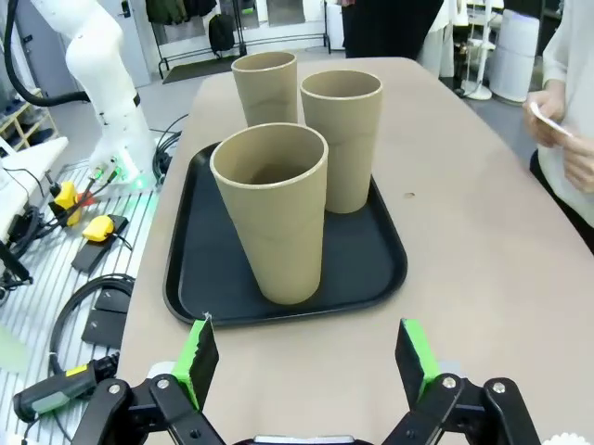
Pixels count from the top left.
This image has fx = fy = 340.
What's farther from the viewpoint: the floor at 66,278 or the cups at 272,213? The floor.
What's farther from the viewpoint: the spot at 150,34 or the spot at 340,95? The spot at 150,34.
What's farther from the viewpoint: the spot at 205,297 or the spot at 279,361? The spot at 205,297.
What's farther from the viewpoint: the spot at 268,20 or the spot at 154,107? The spot at 268,20.
please estimate depth for the spot at 147,32
Report lengths in cm. Approx. 318.4 centimetres.
Roughly how far is the spot at 205,297 from the cups at 272,213 in the actual scene? Report lengths in cm. Approx. 16.5 centimetres.
